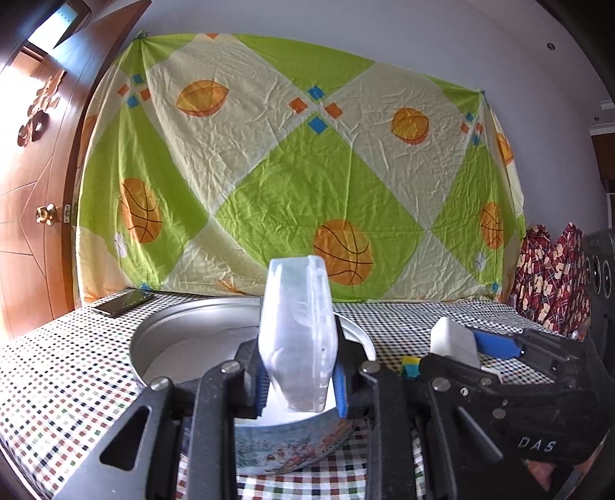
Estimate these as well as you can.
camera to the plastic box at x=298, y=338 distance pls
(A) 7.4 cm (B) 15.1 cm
(A)
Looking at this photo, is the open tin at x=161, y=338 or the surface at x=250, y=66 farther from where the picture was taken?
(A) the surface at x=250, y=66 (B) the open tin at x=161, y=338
(A)
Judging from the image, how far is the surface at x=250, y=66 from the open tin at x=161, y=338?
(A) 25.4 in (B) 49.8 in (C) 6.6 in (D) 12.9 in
(A)
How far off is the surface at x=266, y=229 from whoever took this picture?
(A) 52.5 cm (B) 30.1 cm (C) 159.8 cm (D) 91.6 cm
(A)
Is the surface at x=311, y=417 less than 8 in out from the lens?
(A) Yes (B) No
(A)
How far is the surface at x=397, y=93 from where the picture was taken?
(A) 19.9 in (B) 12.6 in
(A)
